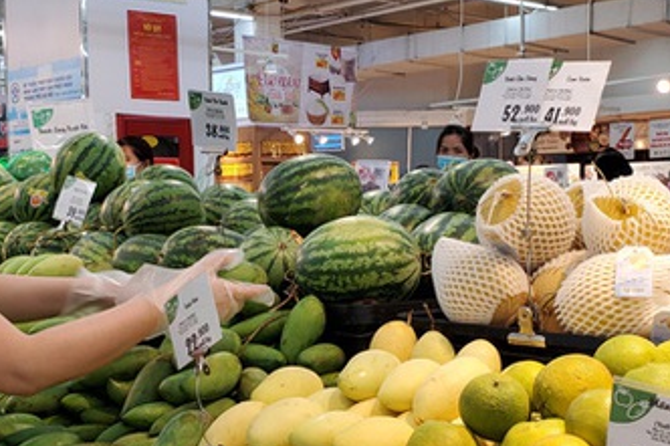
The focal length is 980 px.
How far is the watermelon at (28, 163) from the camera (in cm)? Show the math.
Edges: (7, 171), (51, 155)
Physical size ≈ 19.5 cm
Size in pixels = √((51 - 7)² + (171 - 155)²) = 47 px
Depth = focal length · physical size / size in pixels = 980 · 19.5 / 47 = 406.6 cm
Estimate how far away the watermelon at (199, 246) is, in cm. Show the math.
Edges: (158, 261), (236, 232)
Physical size ≈ 22.1 cm
Size in pixels = √((236 - 158)² + (261 - 232)²) = 83 px
Depth = focal length · physical size / size in pixels = 980 · 22.1 / 83 = 260.9 cm
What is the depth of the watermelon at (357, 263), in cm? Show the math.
Edges: (294, 262), (422, 255)
Physical size ≈ 30.2 cm
Size in pixels = √((422 - 294)² + (262 - 255)²) = 128 px
Depth = focal length · physical size / size in pixels = 980 · 30.2 / 128 = 231.2 cm
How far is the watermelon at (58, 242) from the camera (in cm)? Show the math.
Edges: (36, 241), (78, 240)
Physical size ≈ 13.2 cm
Size in pixels = √((78 - 36)² + (241 - 240)²) = 42 px
Depth = focal length · physical size / size in pixels = 980 · 13.2 / 42 = 308.0 cm
